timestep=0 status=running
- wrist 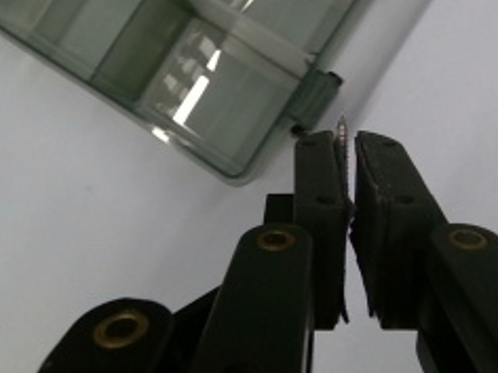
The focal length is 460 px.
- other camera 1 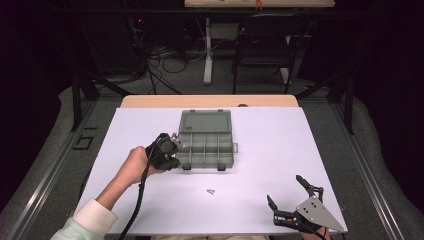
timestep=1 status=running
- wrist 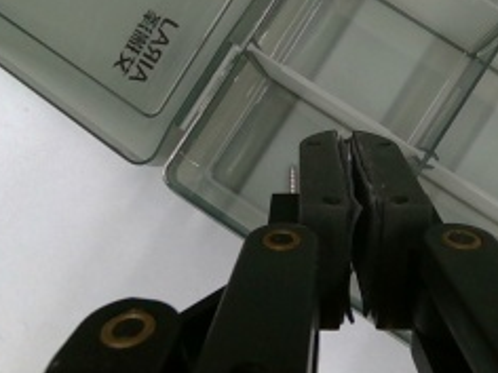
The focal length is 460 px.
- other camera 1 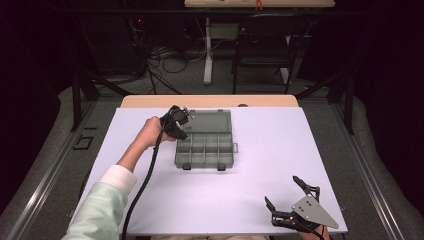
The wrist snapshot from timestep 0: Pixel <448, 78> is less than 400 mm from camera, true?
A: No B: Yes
B

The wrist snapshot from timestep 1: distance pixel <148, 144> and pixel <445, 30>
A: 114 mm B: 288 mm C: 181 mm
A

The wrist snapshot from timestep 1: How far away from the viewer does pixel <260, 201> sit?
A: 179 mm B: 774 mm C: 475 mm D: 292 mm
A

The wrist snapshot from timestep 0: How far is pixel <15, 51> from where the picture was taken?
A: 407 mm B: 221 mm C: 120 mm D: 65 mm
B

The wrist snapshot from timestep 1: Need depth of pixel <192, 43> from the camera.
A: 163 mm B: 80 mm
A

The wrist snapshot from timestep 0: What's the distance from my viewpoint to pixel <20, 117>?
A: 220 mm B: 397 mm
A

